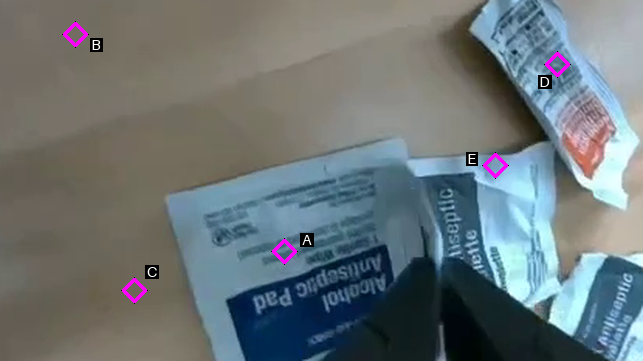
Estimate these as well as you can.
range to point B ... 9 centimetres
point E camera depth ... 12 centimetres
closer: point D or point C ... point C
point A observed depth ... 10 centimetres
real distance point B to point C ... 5 centimetres
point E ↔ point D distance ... 3 centimetres
